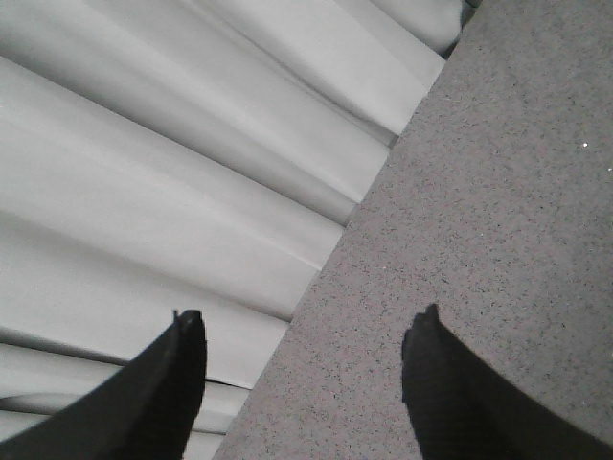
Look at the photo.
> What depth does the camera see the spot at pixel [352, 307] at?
Approximately 59.8 cm.
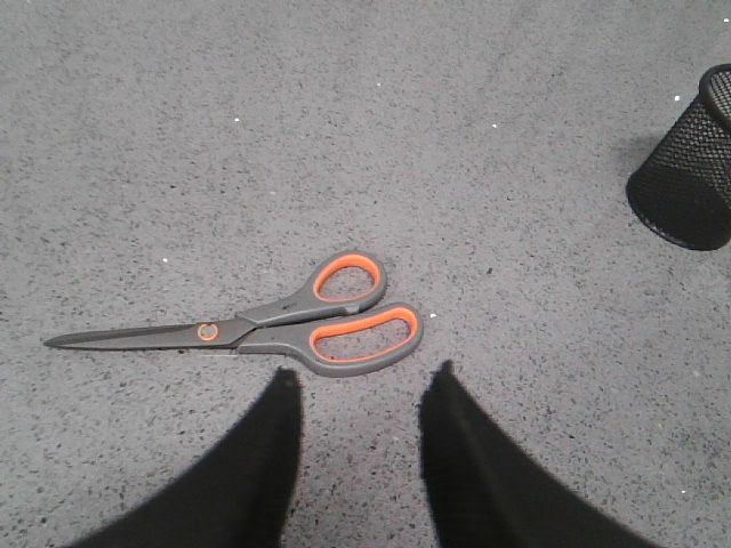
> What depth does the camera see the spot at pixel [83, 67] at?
Approximately 41.4 cm.
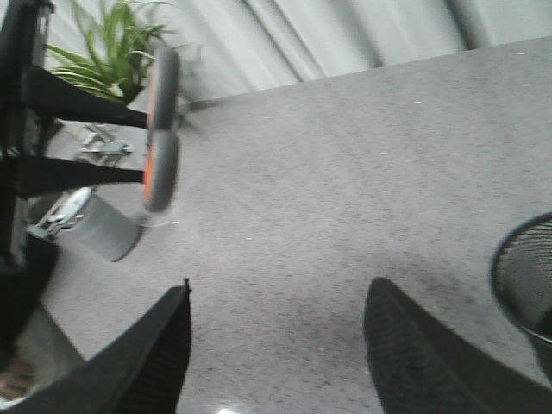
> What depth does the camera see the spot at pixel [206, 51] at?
Approximately 96.2 cm.
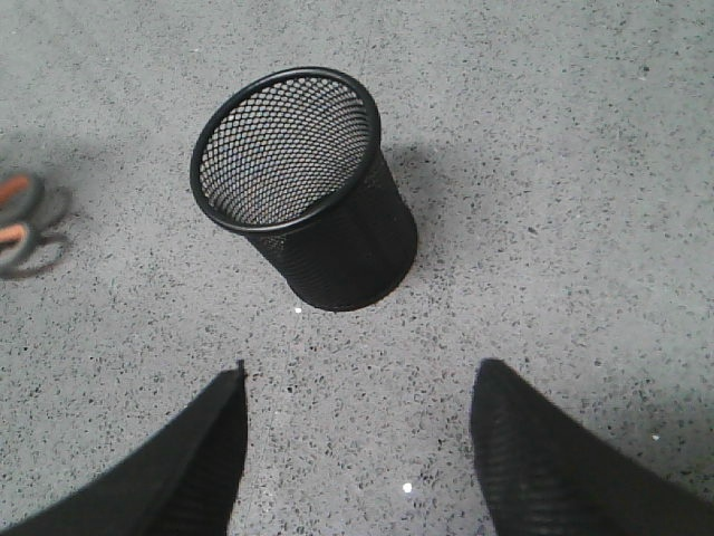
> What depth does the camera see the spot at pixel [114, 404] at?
Approximately 31.5 cm.
